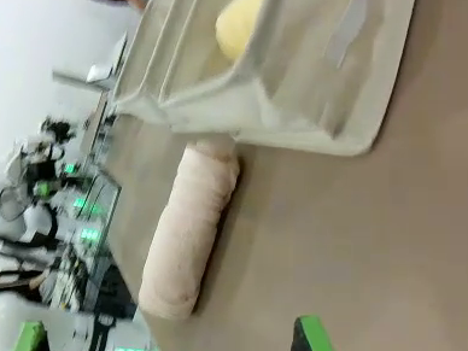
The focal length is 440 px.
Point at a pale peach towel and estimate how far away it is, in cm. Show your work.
Location: (208, 170)
Edges: (159, 315), (217, 145)
Apparent span = √((217 − 159)² + (315 − 145)²) = 180 px
Actual span ≈ 21.5 cm
Distance from the camera = focal length × actual span / apparent span = 440 × 21.5 / 180 = 52.6 cm
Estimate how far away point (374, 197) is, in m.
0.309
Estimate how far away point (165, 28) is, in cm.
54.4
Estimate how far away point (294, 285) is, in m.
0.374
